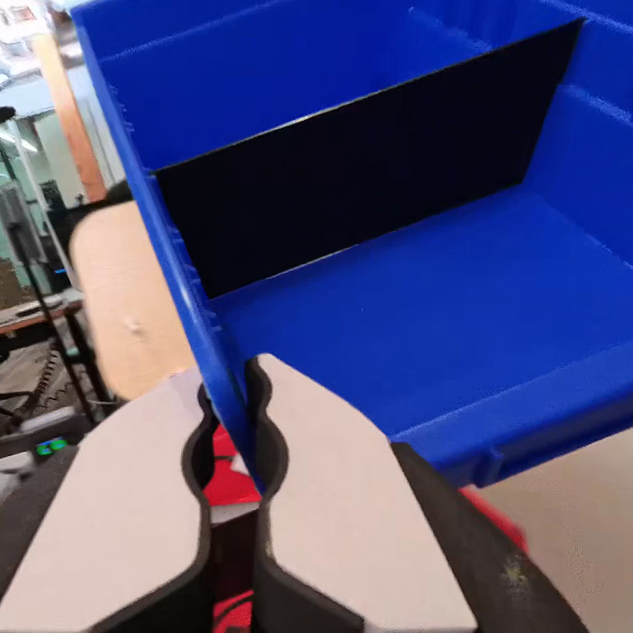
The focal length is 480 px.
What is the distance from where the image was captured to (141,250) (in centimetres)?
55.7

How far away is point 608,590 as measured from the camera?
32.7 centimetres

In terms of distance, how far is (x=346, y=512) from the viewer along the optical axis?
0.253ft

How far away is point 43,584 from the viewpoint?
0.057 meters

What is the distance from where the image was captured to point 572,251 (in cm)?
25.9

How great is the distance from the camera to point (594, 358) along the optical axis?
15.3 centimetres

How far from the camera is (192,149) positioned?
0.330m

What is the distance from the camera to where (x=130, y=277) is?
545 millimetres

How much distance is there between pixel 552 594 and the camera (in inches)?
2.66
